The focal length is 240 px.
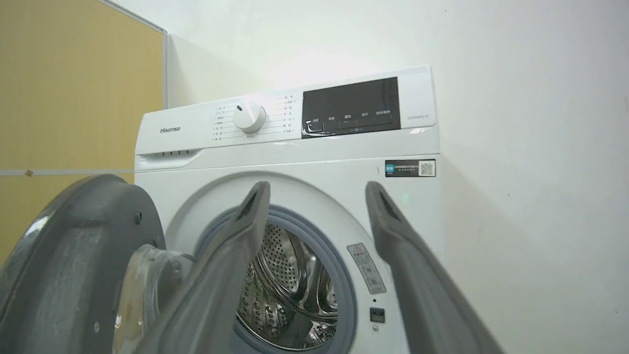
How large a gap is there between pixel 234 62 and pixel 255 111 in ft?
2.398

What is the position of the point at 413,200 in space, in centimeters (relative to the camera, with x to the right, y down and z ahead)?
(14.0, 3.6, 33.4)

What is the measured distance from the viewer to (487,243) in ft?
2.392

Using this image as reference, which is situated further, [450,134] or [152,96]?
[152,96]

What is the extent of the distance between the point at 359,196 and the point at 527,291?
74.4 cm

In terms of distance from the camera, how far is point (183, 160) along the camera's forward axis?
482 millimetres

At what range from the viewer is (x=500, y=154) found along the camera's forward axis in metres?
0.710

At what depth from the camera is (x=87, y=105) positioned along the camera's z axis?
2.803ft

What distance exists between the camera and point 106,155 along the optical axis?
3.024ft

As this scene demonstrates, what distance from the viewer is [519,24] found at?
683mm

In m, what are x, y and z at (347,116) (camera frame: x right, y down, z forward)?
(0.054, -0.090, 0.374)

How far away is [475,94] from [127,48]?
131.7 centimetres

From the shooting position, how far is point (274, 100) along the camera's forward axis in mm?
423

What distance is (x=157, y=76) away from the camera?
3.616ft

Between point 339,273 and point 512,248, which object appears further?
point 512,248

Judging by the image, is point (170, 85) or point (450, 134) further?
point (170, 85)

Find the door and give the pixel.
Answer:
(73, 255)

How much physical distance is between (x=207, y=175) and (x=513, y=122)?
0.844 metres
